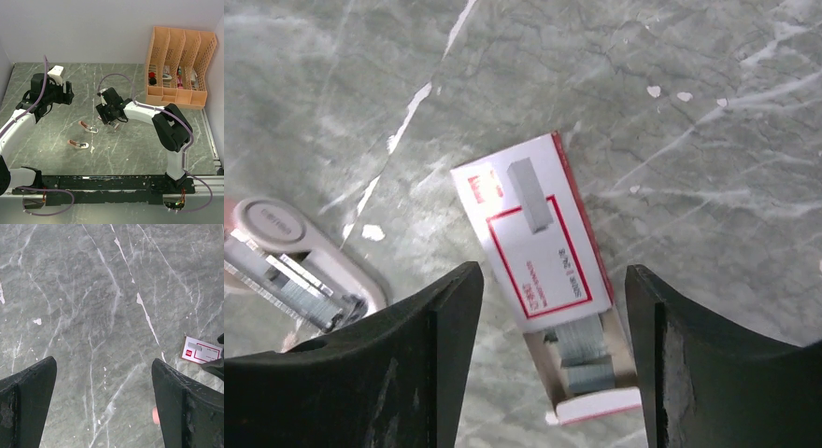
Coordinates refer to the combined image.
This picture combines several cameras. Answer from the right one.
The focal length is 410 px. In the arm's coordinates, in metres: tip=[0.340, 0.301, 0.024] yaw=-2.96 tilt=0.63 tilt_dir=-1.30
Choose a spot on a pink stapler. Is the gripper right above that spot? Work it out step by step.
Pink stapler: at (277, 266)
Where the gripper would land: (553, 272)
Gap right in the image ≈ -0.102 m
Gap up in the image ≈ 0.002 m
Image right, in the arm's axes = (cos(yaw), sin(yaw)) = (cos(-2.96), sin(-2.96)) = (-0.984, -0.181)
Image up, in the arm's axes = (-sin(yaw), cos(yaw)) = (0.181, -0.984)
Move = gap right × image right + gap up × image up = -0.102 × (-0.984, -0.181) + 0.002 × (0.181, -0.984) = (0.101, 0.016) m
Target = tip + move = (0.340, 0.301) + (0.101, 0.016) = (0.441, 0.317) m
Length of the move = √(0.101² + 0.016²) = 0.102 m
Lined up (within 0.02 m)? 0.102 ≥ 0.02, so no
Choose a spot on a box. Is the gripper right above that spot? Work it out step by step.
Box: at (533, 238)
Where the gripper would land: (553, 272)
Gap right in the image ≈ -0.007 m
Gap up in the image ≈ 0.012 m
Image right, in the arm's axes = (cos(yaw), sin(yaw)) = (cos(-2.96), sin(-2.96)) = (-0.984, -0.181)
Image up, in the arm's axes = (-sin(yaw), cos(yaw)) = (0.181, -0.984)
Move = gap right × image right + gap up × image up = -0.007 × (-0.984, -0.181) + 0.012 × (0.181, -0.984) = (0.009, -0.011) m
Target = tip + move = (0.340, 0.301) + (0.009, -0.011) = (0.349, 0.290) m
Length of the move = √(0.009² + (-0.011)²) = 0.014 m
Lined up (within 0.02 m)? 0.014 < 0.02, so yes
